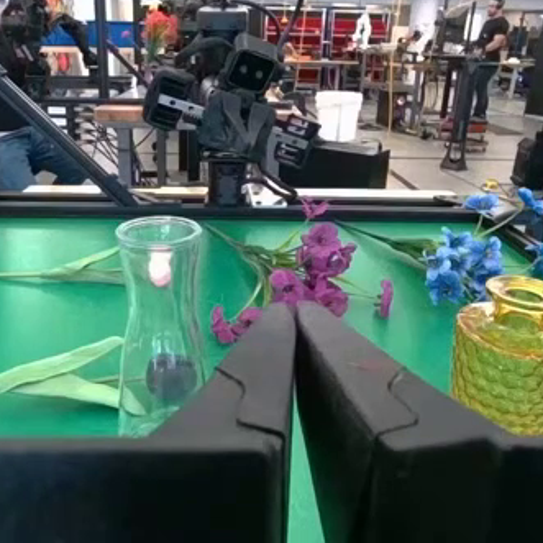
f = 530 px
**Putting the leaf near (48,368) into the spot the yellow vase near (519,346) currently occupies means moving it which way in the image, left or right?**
right

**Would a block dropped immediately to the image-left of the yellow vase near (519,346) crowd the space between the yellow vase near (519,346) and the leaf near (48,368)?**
yes

